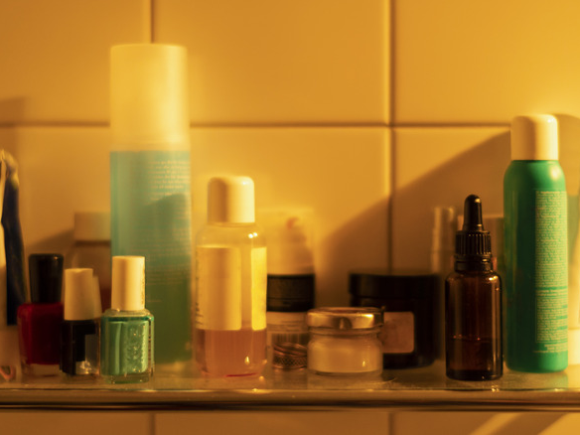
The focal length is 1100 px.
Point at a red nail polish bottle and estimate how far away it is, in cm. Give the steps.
Position in the image: (42, 316)
Endpoints: (38, 374), (46, 254)
Apparent size = sqrt((46 - 38)**2 + (374 - 254)**2) = 120 px
True size ~ 6.8 cm
Depth = focal length * true size / apparent size = 1100 * 6.8 / 120 = 62.3 cm
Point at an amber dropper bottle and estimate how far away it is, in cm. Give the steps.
Position in the image: (473, 304)
Endpoints: (473, 195), (473, 379)
Apparent size = 379 - 195 = 184 px
True size ~ 10.4 cm
Depth = focal length * true size / apparent size = 1100 * 10.4 / 184 = 62.2 cm
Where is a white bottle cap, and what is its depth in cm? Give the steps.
Position in the image: (149, 95)
Endpoints: (148, 44), (149, 147)
Apparent size = sqrt((149 - 148)**2 + (147 - 44)**2) = 103 px
True size ~ 6.1 cm
Depth = focal length * true size / apparent size = 1100 * 6.1 / 103 = 65.1 cm
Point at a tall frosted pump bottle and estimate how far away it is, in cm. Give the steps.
Position in the image: (155, 184)
Endpoints: (143, 44), (167, 362)
Apparent size = sqrt((167 - 143)**2 + (362 - 44)**2) = 319 px
True size ~ 18.8 cm
Depth = focal length * true size / apparent size = 1100 * 18.8 / 319 = 64.8 cm
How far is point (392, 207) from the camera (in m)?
0.703
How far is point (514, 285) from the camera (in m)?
0.637
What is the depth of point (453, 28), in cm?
70.1
